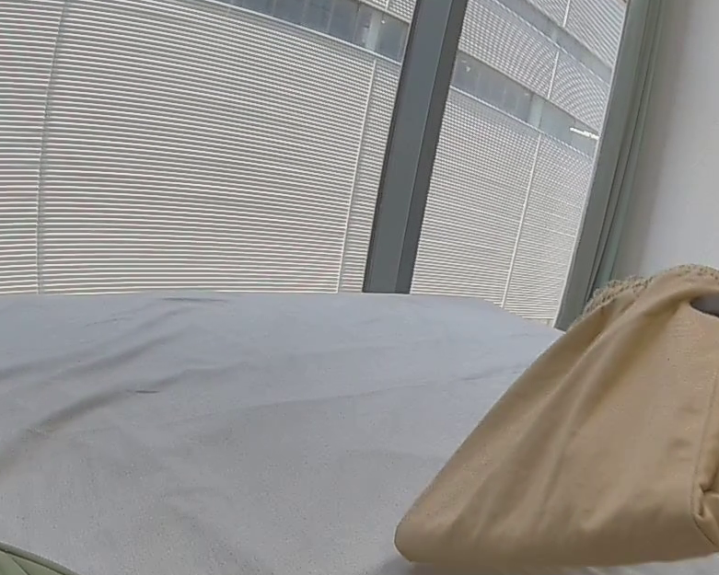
Work out which of the spot at pixel (492,107) and the spot at pixel (282,387) is closer to the camera. -> the spot at pixel (282,387)
What depth does the camera see the spot at pixel (442,324) at? -> 1.17 m
For this image, determine the depth of the spot at pixel (83,186). -> 1.10 m
